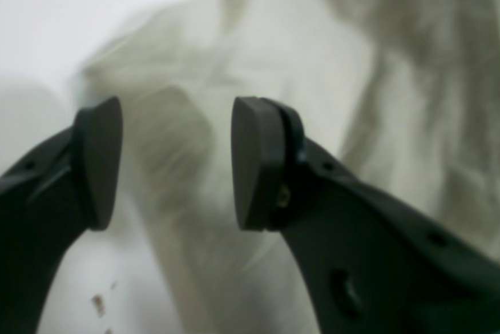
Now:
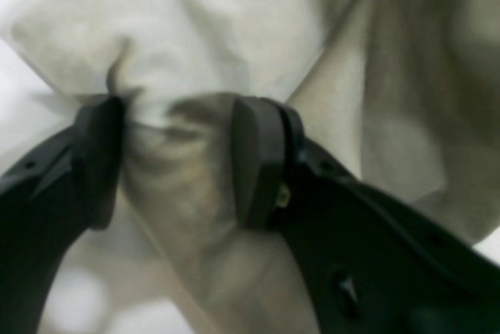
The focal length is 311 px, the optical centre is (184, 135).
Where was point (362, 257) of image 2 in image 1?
on the gripper
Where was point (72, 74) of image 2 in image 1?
[356, 49]
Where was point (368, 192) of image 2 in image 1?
on the gripper
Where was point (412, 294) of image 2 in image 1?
on the gripper
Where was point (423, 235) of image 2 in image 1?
on the gripper
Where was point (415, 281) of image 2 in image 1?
on the gripper
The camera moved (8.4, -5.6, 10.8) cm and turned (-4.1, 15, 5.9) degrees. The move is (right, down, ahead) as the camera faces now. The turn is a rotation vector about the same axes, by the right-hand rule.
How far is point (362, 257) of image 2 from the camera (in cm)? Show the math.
In image 1: it moves with the camera, so can't triangulate
Estimated depth ≈ 6.5 cm
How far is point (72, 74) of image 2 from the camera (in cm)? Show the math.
In image 1: (356, 49)
Lens distortion: small
Corrected for the turn = (356, 49) rotated by (4.1, -15, -5.9) degrees = (254, 22)
Shift in x = 254 - 72 = 182 px
Pixels from centre = 254 - 184 = 70 px
Depth = (focal length · move right - pixels from centre · move ahead) / shift = (311 · 8.4 - 70 · 10.8) / 182 = (2612.4 - 756) / 182 = 1856.4 / 182 = 10.2 cm
